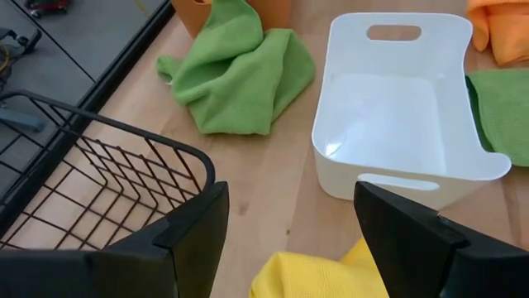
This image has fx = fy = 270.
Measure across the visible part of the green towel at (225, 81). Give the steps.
Physical span: about 15.1 cm
Edges: (193, 116), (277, 29)
Span in pixels = sqrt((277 - 193)^2 + (116 - 29)^2) = 121 px
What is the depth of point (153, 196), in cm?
28.8
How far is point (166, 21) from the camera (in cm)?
50.3
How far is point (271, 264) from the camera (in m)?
0.228
